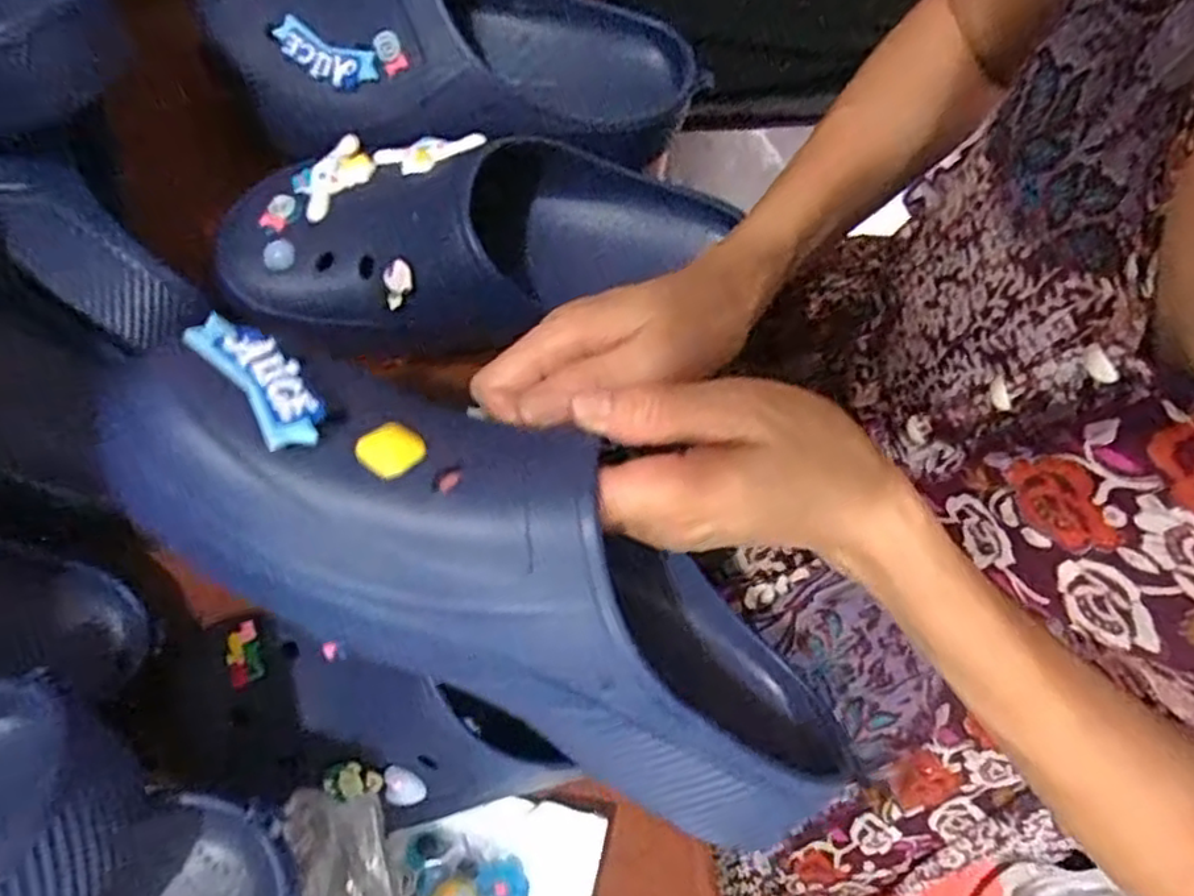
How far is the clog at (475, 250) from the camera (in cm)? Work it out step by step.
Endpoints: (213, 246), (728, 233)
Real size ≈ 26.9 cm
Apparent size = sqrt((728 - 213)^2 + (246 - 233)^2) = 515 px
Focal length ≈ 810 px
Distance from the camera = focal length * real size / apparent size = 810 * 26.9 / 515 = 42.3 cm
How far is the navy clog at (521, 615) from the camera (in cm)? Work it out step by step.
Endpoints: (106, 386), (851, 768)
Real size ≈ 29.8 cm
Apparent size = sqrt((851 - 106)^2 + (768 - 386)^2) = 837 px
Distance from the camera = focal length * real size / apparent size = 810 * 29.8 / 837 = 28.8 cm
